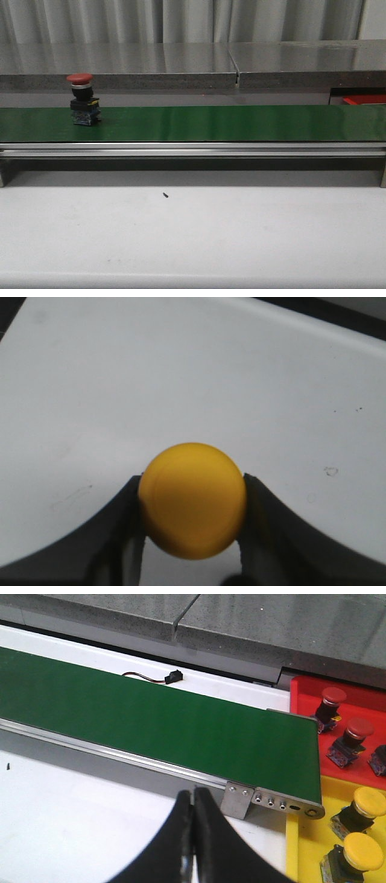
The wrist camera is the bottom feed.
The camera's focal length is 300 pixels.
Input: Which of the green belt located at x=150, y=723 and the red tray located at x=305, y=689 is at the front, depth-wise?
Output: green belt
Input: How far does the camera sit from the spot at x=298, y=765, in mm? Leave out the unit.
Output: 376
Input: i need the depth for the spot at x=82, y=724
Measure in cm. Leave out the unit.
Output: 39
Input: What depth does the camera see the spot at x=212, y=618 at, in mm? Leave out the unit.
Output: 613
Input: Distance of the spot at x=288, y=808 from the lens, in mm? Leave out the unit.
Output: 345
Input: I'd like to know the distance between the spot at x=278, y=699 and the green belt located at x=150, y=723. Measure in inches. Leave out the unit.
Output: 12
